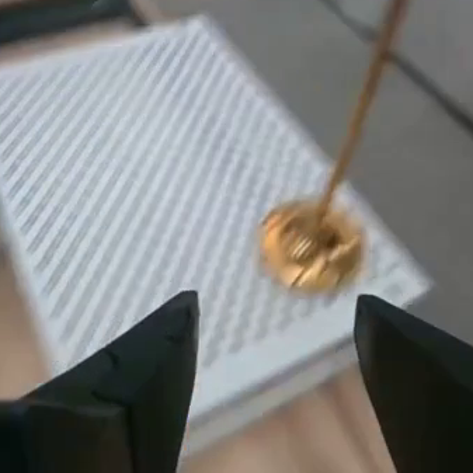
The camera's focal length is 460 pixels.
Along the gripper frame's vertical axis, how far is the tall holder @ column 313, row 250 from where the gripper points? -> down: 49 millimeters
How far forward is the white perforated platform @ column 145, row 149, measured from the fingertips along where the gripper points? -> 234 millimeters
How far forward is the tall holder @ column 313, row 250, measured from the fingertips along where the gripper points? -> 158 millimeters
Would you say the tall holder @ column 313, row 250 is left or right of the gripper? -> right
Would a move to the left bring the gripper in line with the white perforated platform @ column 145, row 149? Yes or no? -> yes
